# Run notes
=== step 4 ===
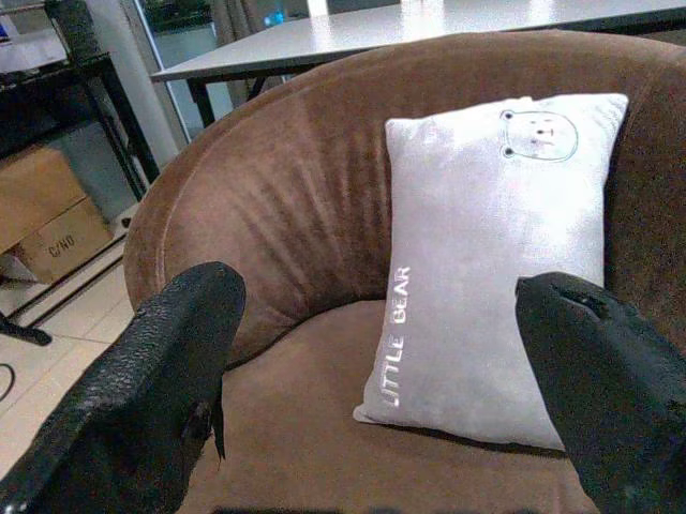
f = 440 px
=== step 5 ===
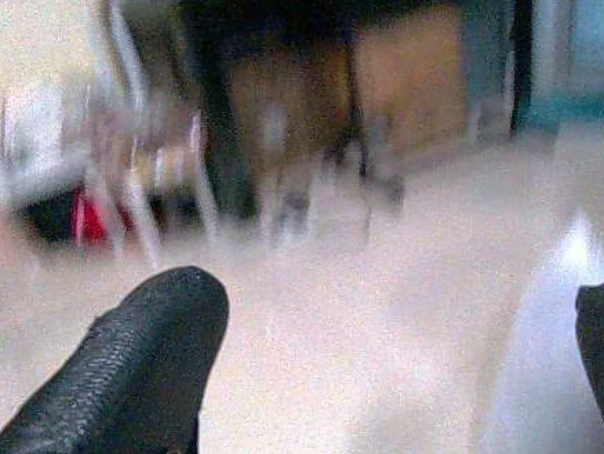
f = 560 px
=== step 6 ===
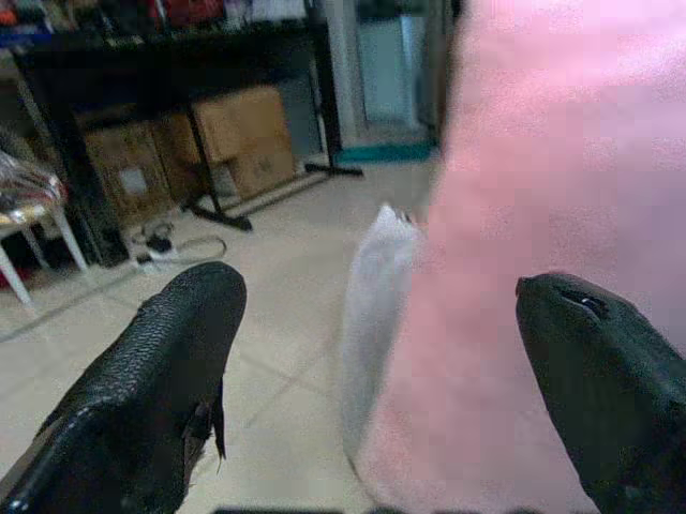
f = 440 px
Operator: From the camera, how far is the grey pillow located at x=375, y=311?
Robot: 556 millimetres
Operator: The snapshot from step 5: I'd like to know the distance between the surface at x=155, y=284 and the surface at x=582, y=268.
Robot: 632 millimetres
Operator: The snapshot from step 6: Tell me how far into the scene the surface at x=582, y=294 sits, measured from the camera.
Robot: 82 millimetres
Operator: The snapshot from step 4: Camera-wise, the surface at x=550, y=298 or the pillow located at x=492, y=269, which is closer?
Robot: The surface at x=550, y=298
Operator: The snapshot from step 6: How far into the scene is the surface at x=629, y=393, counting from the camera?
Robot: 67 millimetres
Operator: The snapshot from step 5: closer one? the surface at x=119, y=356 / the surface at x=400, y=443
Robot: The surface at x=119, y=356
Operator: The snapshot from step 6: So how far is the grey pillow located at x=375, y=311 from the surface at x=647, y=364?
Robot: 494 millimetres
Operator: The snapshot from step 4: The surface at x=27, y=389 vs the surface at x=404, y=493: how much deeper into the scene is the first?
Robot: 795 millimetres
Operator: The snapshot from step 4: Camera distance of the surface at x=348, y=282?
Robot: 729 millimetres
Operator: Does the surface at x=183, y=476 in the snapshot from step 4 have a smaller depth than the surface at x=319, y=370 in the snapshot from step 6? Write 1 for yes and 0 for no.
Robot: 1
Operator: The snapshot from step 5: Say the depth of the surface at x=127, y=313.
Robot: 77 millimetres
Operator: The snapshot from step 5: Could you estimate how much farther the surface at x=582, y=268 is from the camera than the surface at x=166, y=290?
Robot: 531 millimetres
